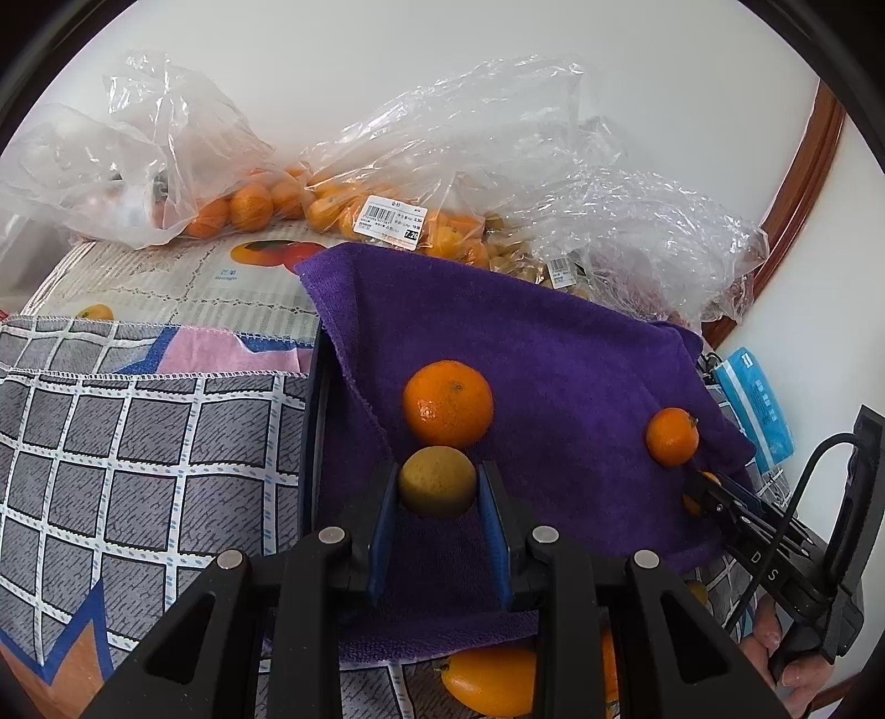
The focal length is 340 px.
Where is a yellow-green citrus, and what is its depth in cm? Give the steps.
Location: (437, 482)
Endpoints: (398, 482), (477, 482)
Size in pixels = 477 − 398 = 79 px
Actual size ≈ 2.5 cm
Depth = focal length × actual size / size in pixels = 340 × 2.5 / 79 = 10.8 cm
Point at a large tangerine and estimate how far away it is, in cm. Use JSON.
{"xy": [447, 402], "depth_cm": 14.2}
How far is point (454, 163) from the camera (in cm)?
24.8
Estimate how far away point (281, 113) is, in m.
0.228
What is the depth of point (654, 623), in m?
0.044
